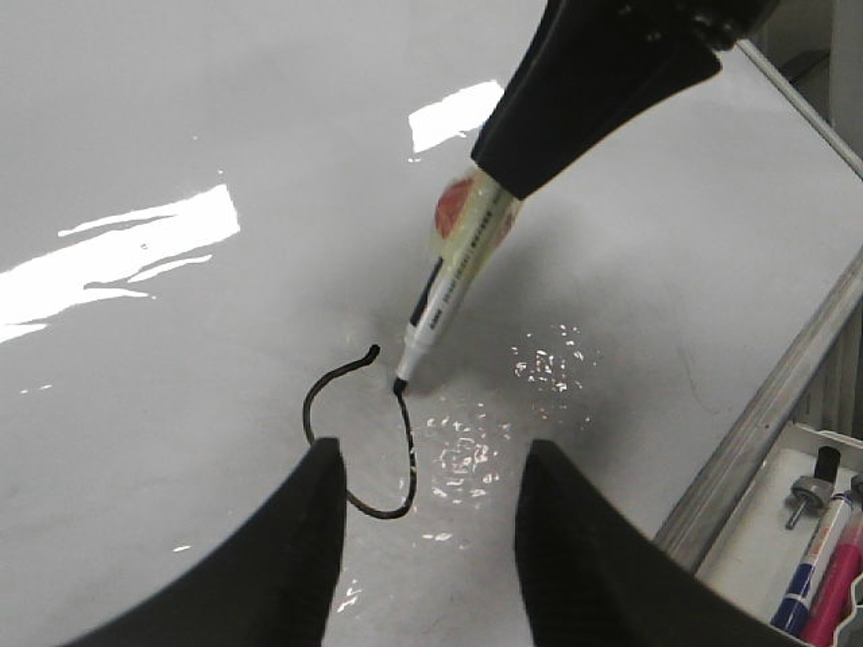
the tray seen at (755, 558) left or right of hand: right
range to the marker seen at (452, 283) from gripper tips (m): 0.132
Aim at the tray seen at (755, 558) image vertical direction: down
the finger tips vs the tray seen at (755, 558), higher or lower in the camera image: higher
